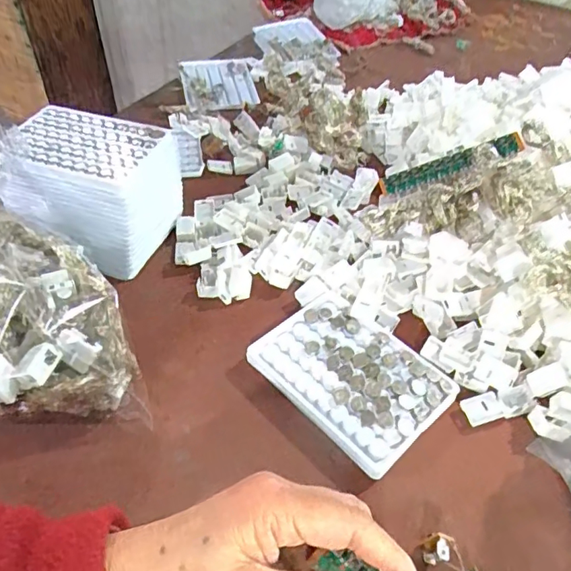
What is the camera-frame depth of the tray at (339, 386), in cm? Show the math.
Edges: (286, 319), (415, 441)
Physical span parallel to the image plane ≈ 13.3 cm
Apparent span = √((415 − 286)² + (441 − 319)²) = 178 px
Focal length ≈ 520 px
Distance = focal length × physical span ÷ apparent span = 520 × 13.3 ÷ 178 = 38.9 cm
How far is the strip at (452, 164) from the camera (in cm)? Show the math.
Edges: (380, 190), (522, 139)
Physical span parallel to the image plane ≈ 13.8 cm
Apparent span = √((522 − 380)² + (190 − 139)²) = 151 px
Distance = focal length × physical span ÷ apparent span = 520 × 13.8 ÷ 151 = 47.5 cm
